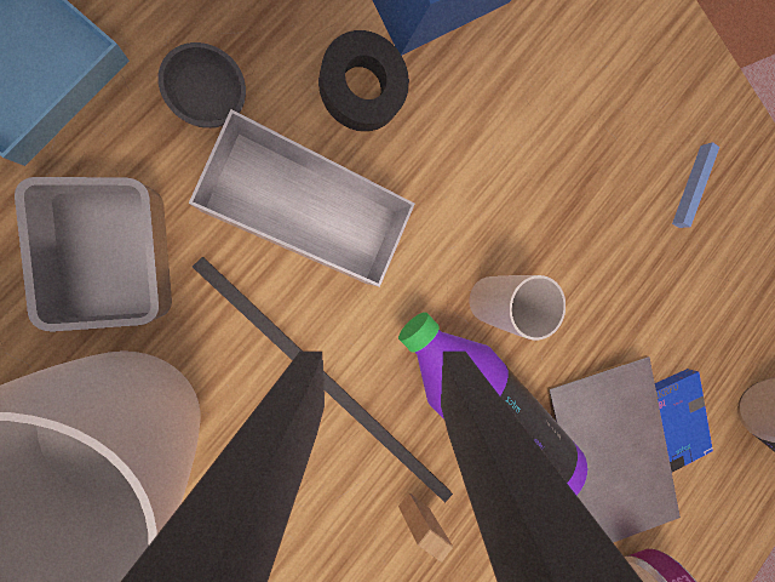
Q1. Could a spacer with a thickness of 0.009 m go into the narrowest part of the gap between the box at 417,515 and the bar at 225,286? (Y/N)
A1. Y

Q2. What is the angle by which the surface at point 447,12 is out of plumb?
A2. about 0°

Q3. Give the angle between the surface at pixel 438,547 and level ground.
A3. about 1°

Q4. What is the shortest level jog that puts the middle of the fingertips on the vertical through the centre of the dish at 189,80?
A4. about 0.185 m

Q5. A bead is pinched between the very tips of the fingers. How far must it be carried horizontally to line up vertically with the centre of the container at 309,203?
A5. about 0.084 m

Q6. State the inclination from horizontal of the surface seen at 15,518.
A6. about 86°

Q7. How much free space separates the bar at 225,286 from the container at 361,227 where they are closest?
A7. about 0.030 m

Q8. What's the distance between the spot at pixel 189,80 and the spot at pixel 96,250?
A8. about 0.135 m

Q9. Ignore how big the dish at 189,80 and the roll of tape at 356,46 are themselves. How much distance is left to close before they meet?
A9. about 0.054 m

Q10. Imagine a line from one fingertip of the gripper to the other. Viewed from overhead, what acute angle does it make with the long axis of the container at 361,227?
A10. about 24°

